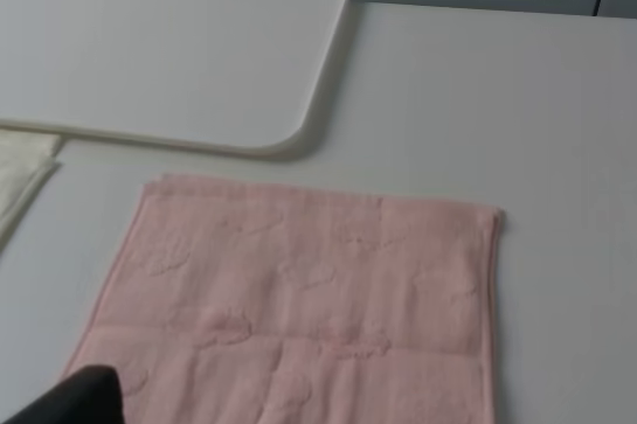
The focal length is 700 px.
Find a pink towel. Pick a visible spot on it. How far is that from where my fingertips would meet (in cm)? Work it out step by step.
Where the fingertips would meet: at (400, 388), depth ≈ 12.0 cm
Pink towel: at (295, 335), depth ≈ 41.4 cm
Forward = object depth - fingertip depth = 41.4 - 12.0 = 29.4 cm
Right of the fingertips ≈ -5.0 cm
Down from the fingertips ≈ 4.5 cm
Distance = √(forward² + right² + down²) = √(29.4² + (-5.0)² + 4.5²) = 30.2 cm
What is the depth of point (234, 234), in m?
0.47
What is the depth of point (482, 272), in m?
0.44
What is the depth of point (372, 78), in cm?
58.2
